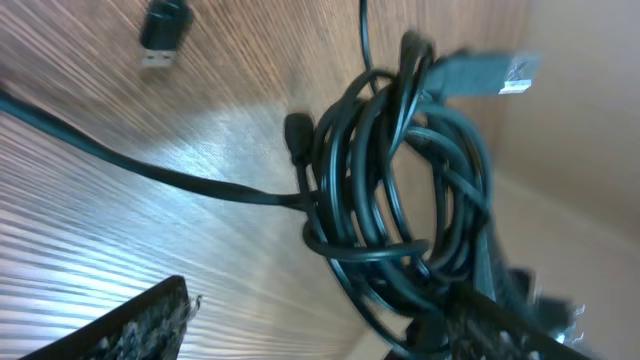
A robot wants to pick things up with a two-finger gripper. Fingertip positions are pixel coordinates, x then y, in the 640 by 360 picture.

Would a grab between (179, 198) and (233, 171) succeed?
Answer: No

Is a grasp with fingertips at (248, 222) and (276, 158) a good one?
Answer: Yes

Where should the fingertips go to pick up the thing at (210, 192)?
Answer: [[191, 206], [210, 158]]

